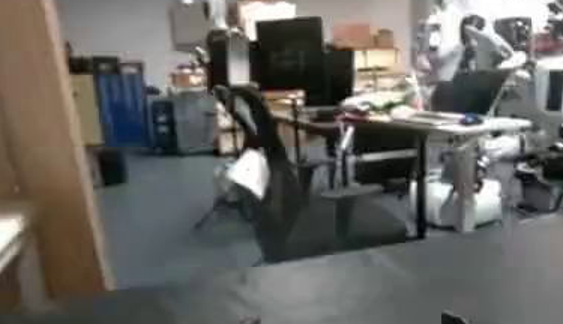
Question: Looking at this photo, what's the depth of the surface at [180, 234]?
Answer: 3.51 meters from the camera.

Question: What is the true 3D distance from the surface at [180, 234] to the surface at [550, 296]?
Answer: Roughly 3.21 meters.

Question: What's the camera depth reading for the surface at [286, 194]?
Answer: Somewhere near 1.70 meters.

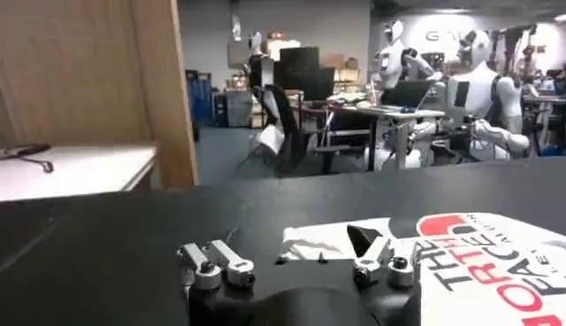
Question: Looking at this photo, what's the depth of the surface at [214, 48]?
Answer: 7.03 meters from the camera.

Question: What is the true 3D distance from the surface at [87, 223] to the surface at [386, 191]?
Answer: Roughly 0.53 meters.

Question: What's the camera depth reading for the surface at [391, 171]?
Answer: Somewhere near 0.68 meters.

